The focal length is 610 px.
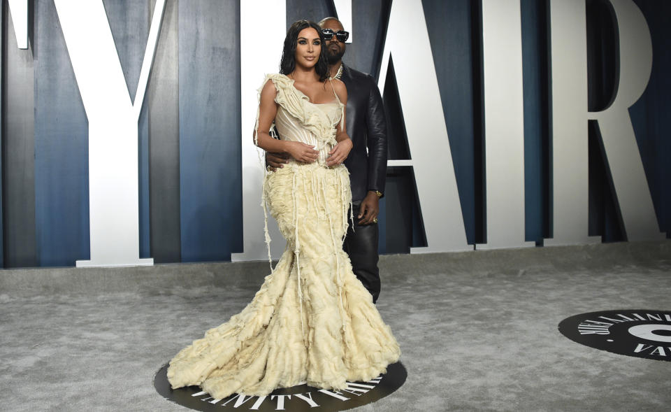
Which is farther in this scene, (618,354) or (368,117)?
(368,117)

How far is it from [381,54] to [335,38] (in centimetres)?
180

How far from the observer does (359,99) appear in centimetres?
335

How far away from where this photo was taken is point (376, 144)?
338 cm

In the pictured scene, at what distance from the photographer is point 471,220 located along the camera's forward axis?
5.29m

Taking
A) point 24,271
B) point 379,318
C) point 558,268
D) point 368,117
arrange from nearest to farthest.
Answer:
point 379,318, point 368,117, point 24,271, point 558,268

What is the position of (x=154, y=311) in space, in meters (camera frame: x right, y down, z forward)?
(-1.13, 0.66, 3.81)

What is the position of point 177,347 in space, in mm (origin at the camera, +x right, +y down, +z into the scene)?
(-775, 692, 2973)

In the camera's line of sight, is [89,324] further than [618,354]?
Yes

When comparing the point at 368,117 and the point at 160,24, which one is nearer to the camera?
the point at 368,117

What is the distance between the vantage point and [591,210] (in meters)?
5.68

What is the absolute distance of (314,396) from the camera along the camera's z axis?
227 centimetres

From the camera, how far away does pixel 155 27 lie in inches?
180

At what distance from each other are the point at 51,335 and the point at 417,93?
3.29 m

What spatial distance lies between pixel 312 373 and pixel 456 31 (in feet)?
12.6

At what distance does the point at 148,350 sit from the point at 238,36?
2.82 metres

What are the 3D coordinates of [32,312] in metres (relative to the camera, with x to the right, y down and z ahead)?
(-1.90, 0.67, 3.81)

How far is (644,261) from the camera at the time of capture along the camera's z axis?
5.53 metres

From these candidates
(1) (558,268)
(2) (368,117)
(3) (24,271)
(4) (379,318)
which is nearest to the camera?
(4) (379,318)

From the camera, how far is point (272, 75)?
8.20 feet

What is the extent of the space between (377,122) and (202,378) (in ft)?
5.68

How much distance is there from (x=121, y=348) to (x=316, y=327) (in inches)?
46.8

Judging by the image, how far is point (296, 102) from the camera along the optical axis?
2.45 meters
